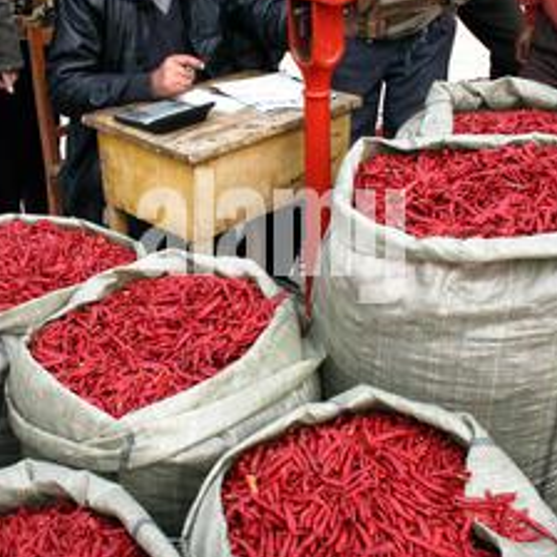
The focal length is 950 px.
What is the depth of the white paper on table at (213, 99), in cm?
295.7
